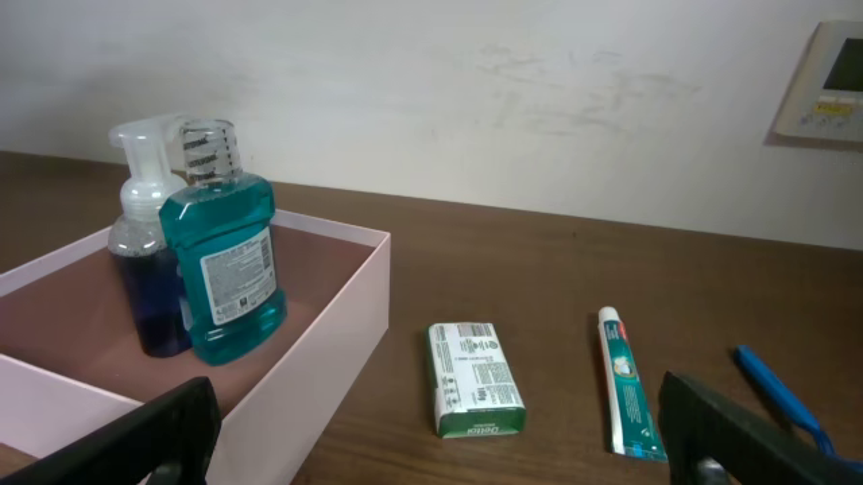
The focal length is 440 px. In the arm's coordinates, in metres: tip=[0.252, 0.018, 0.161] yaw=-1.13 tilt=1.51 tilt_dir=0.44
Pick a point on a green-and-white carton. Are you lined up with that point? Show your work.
Green-and-white carton: at (478, 399)
Where the gripper would land, going straight down: below the picture
Gap right in the picture ≈ 0.041 m
Gap up in the picture ≈ 0.132 m
Picture right, in the arm's axes = (cos(yaw), sin(yaw)) = (cos(-1.13), sin(-1.13)) = (0.427, -0.904)
Picture up, in the arm's axes = (-sin(yaw), cos(yaw)) = (0.904, 0.427)
Move = gap right × picture right + gap up × picture up = 0.041 × (0.427, -0.904) + 0.132 × (0.904, 0.427) = (0.137, 0.019) m
Target = tip + move = (0.252, 0.018) + (0.137, 0.019) = (0.389, 0.037) m
Length of the move = √(0.137² + 0.019²) = 0.138 m
Lined up (within 0.02 m)? 0.138 ≥ 0.02, so no
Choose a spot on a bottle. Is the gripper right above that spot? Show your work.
Bottle: at (217, 214)
Where the gripper would land, going straight down: below the picture
Gap right in the picture ≈ -0.133 m
Gap up in the picture ≈ 0.185 m
Picture right, in the arm's axes = (cos(yaw), sin(yaw)) = (cos(-1.13), sin(-1.13)) = (0.427, -0.904)
Picture up, in the arm's axes = (-sin(yaw), cos(yaw)) = (0.904, 0.427)
Move = gap right × picture right + gap up × picture up = -0.133 × (0.427, -0.904) + 0.185 × (0.904, 0.427) = (0.110, 0.199) m
Target = tip + move = (0.252, 0.018) + (0.110, 0.199) = (0.362, 0.217) m
Length of the move = √(0.110² + 0.199²) = 0.227 m
Lined up (within 0.02 m)? 0.227 ≥ 0.02, so no
